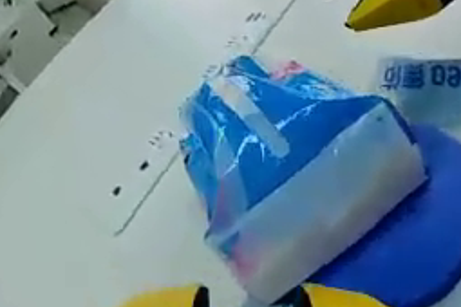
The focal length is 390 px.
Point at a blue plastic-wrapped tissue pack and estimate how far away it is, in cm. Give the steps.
Location: (297, 161)
Edges: (208, 218), (362, 96)
Size in the image = sqrt((362 - 208)^2 + (218 - 96)^2) = 196 px
Actual size: about 8.3 cm
Distance = focal length * actual size / size in the image = 390 * 8.3 / 196 = 16.5 cm
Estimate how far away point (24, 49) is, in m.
2.584
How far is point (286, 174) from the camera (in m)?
0.152
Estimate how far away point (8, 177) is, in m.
0.494
